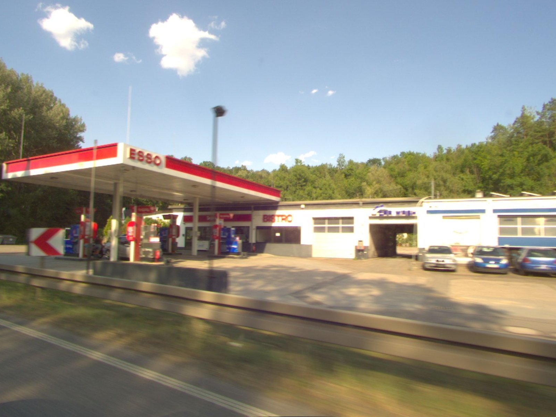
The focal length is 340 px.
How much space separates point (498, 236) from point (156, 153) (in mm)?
21261

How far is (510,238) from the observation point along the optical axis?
21.2 m

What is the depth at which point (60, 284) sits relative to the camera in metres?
5.97

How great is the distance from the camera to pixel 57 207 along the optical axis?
2919 inches

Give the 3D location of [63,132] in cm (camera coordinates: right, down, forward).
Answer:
(-4386, -1487, 7209)

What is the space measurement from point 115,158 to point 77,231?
28.5 ft

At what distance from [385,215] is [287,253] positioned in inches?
337

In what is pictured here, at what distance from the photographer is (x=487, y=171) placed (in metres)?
71.9

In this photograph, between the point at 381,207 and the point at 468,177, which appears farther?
the point at 468,177

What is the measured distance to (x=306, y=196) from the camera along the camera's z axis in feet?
231

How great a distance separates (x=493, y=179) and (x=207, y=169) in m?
67.3

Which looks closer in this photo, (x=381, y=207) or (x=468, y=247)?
(x=468, y=247)

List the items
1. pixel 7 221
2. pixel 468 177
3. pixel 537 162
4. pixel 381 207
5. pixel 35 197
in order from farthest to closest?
pixel 468 177 > pixel 35 197 > pixel 537 162 > pixel 7 221 > pixel 381 207

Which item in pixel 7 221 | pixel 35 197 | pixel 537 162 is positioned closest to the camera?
pixel 7 221

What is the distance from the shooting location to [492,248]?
18765 millimetres

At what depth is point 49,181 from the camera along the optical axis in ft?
74.5

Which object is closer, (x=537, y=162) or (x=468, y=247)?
(x=468, y=247)

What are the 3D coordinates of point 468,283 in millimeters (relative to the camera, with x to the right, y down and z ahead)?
(8494, 3211, 14817)

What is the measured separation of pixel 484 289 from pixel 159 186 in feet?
64.4

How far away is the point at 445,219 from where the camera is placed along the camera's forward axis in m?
23.2

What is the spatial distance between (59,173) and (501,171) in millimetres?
72310

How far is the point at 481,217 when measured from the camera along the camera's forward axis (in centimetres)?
2193

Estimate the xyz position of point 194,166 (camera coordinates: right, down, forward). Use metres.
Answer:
(-4.78, -2.33, 19.86)
